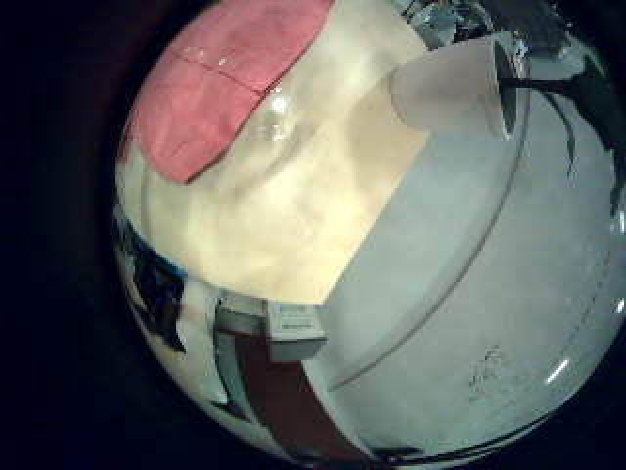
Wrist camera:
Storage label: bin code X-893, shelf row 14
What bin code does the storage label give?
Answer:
The bin code on the label is X-893.
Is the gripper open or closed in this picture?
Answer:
Can't tell, no gripper visible
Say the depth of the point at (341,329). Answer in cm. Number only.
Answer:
82.2
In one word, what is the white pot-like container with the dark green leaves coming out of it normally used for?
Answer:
Planting
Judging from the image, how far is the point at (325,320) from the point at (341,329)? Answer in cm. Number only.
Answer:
20.3
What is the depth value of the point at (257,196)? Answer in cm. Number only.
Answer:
20.6
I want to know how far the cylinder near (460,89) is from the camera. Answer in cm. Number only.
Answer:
15.0
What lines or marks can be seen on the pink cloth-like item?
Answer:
Straight crease lines
